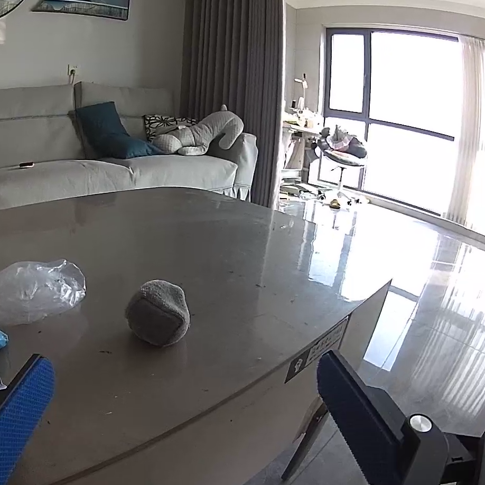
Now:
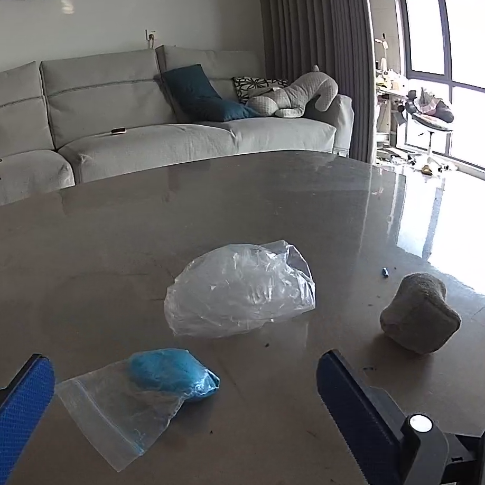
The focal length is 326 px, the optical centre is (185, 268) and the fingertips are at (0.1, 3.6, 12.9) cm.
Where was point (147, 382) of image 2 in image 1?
out of view
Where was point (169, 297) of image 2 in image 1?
out of view
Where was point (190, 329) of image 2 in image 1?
out of view
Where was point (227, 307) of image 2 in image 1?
[8, 302]
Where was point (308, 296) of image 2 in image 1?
[67, 297]
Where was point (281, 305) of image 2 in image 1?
[42, 302]
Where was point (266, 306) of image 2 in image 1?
[31, 302]
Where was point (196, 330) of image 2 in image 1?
out of view
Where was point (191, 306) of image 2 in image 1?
out of view
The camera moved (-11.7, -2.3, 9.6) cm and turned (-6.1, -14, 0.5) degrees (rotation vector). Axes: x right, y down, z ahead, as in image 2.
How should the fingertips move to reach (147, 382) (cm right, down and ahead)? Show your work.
Match in image 1: out of view, so can't triangulate
Estimated depth ≈ 16.9 cm
Right of the camera ≈ -2.1 cm
Down from the camera ≈ 6.2 cm
Offset = (right, down, depth) - fingertips = (-2.1, 6.2, 16.9) - (0.1, 3.6, 12.9) = (-2.2, 2.6, 4.0) cm
Would closing now pinch that exact spot? no
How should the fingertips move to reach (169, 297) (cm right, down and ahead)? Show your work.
Match in image 1: out of view, so can't triangulate
Estimated depth ≈ 22.4 cm
Right of the camera = (x - centre x) * depth / focal length = (169 - 185) * 22.4 / 326 = -1.1 cm
Down from the camera = (y - centre y) * depth / focal length = (297 - 268) * 22.4 / 326 = 2.0 cm
Offset = (right, down, depth) - fingertips = (-1.1, 2.0, 22.4) - (0.1, 3.6, 12.9) = (-1.2, -1.6, 9.5) cm
Would closing now pinch that exact spot? no
